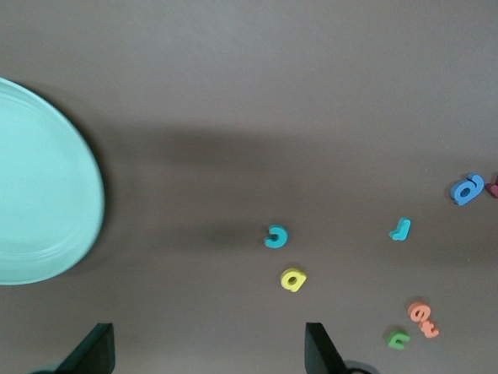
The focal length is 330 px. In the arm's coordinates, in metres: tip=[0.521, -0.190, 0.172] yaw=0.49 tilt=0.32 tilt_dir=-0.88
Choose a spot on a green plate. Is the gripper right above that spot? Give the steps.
Green plate: pixel (32, 202)
Where the gripper would land: (207, 198)
Gap right in the picture ≈ -0.169 m
Gap up in the picture ≈ 0.006 m
Picture right, in the arm's axes = (cos(yaw), sin(yaw)) = (cos(0.49), sin(0.49)) = (0.882, 0.471)
Picture up, in the arm's axes = (-sin(yaw), cos(yaw)) = (-0.471, 0.882)
Move = gap right × picture right + gap up × picture up = -0.169 × (0.882, 0.471) + 0.006 × (-0.471, 0.882) = (-0.152, -0.074) m
New position = tip + move = (0.521, -0.190) + (-0.152, -0.074) = (0.369, -0.264) m
Distance to move = √((-0.152)² + (-0.074)²) = 0.169 m
Lined up (within 0.02 m)? 0.169 ≥ 0.02, so no
